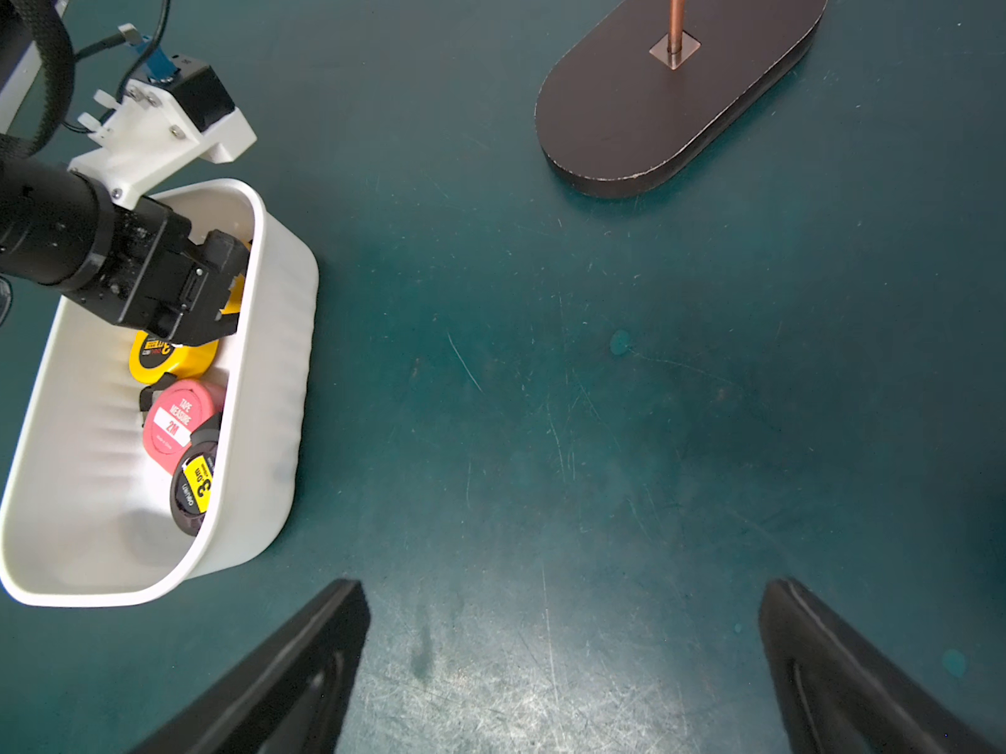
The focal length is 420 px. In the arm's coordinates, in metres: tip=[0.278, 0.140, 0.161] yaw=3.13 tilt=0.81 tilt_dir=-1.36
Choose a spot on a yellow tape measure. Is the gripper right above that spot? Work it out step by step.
Yellow tape measure: at (163, 362)
Spot straight below the gripper: (614, 557)
Error right in the image ≈ -0.325 m
Error up in the image ≈ 0.119 m
Image right, in the arm's axes = (cos(yaw), sin(yaw)) = (cos(3.13), sin(3.13)) = (-1.000, 0.012)
Image up, in the arm's axes = (-sin(yaw), cos(yaw)) = (-0.012, -1.000)
Move = error right × image right + error up × image up = -0.325 × (-1.000, 0.012) + 0.119 × (-0.012, -1.000) = (0.324, -0.123) m
Target = tip + move = (0.278, 0.140) + (0.324, -0.123) = (0.602, 0.017) m
Distance to move = √(0.324² + (-0.123)²) = 0.347 m
Lined up (within 0.02 m)? 0.347 ≥ 0.02, so no
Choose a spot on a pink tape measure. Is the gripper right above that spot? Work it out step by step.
Pink tape measure: at (175, 425)
Spot straight below the gripper: (614, 557)
Error right in the image ≈ -0.302 m
Error up in the image ≈ 0.075 m
Image right, in the arm's axes = (cos(yaw), sin(yaw)) = (cos(3.13), sin(3.13)) = (-1.000, 0.012)
Image up, in the arm's axes = (-sin(yaw), cos(yaw)) = (-0.012, -1.000)
Move = error right × image right + error up × image up = -0.302 × (-1.000, 0.012) + 0.075 × (-0.012, -1.000) = (0.301, -0.079) m
Target = tip + move = (0.278, 0.140) + (0.301, -0.079) = (0.579, 0.061) m
Distance to move = √(0.301² + (-0.079)²) = 0.311 m
Lined up (within 0.02 m)? 0.311 ≥ 0.02, so no
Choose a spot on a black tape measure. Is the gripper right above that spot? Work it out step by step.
Black tape measure: at (195, 486)
Spot straight below the gripper: (614, 557)
Error right in the image ≈ -0.256 m
Error up in the image ≈ 0.034 m
Image right, in the arm's axes = (cos(yaw), sin(yaw)) = (cos(3.13), sin(3.13)) = (-1.000, 0.012)
Image up, in the arm's axes = (-sin(yaw), cos(yaw)) = (-0.012, -1.000)
Move = error right × image right + error up × image up = -0.256 × (-1.000, 0.012) + 0.034 × (-0.012, -1.000) = (0.256, -0.037) m
Target = tip + move = (0.278, 0.140) + (0.256, -0.037) = (0.534, 0.103) m
Distance to move = √(0.256² + (-0.037)²) = 0.259 m
Lined up (within 0.02 m)? 0.259 ≥ 0.02, so no
